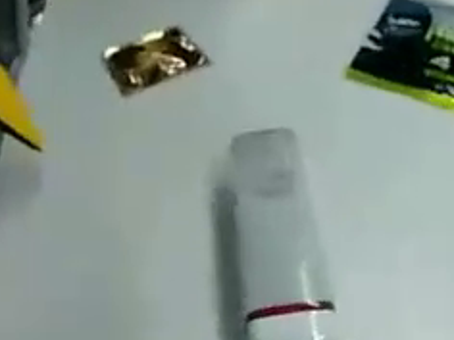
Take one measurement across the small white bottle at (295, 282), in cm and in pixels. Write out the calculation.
Real size ≈ 2.7 cm
Edges: (241, 291), (327, 278)
Size in the image = √((327 − 241)² + (291 − 278)²) = 87 px
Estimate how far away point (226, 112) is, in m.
0.220
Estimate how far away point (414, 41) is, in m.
0.256
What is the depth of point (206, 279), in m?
0.157
